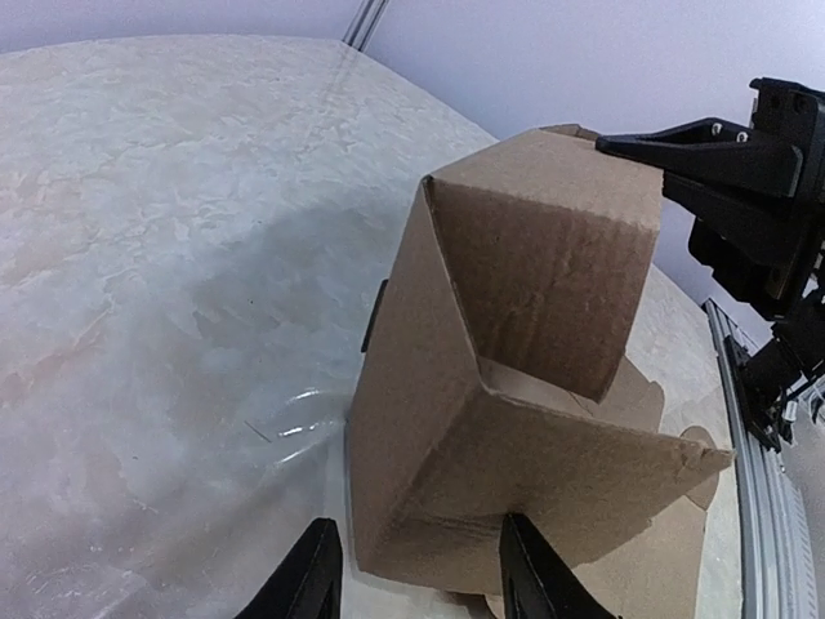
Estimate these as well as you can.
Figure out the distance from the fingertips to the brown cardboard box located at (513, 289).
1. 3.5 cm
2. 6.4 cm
2. 6.4 cm
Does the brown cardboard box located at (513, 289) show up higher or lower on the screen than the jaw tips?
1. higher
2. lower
1. higher
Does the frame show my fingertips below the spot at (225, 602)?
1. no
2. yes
1. no
